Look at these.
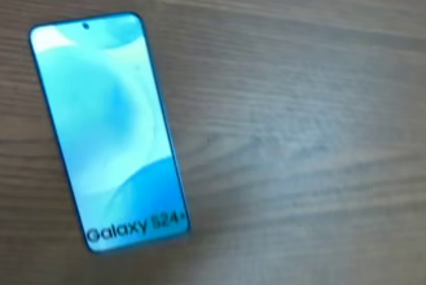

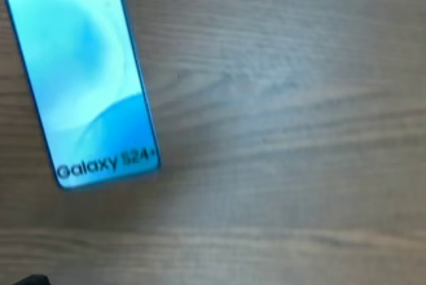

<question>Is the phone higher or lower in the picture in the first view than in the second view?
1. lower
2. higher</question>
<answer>1</answer>
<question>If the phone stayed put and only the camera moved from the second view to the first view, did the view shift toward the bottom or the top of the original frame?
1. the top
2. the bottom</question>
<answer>1</answer>
